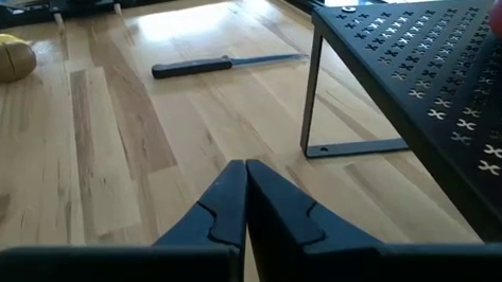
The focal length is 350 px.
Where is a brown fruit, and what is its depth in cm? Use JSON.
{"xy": [5, 59], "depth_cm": 43.6}
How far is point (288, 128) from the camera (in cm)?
35.7
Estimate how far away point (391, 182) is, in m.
0.293
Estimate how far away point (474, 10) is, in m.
0.235
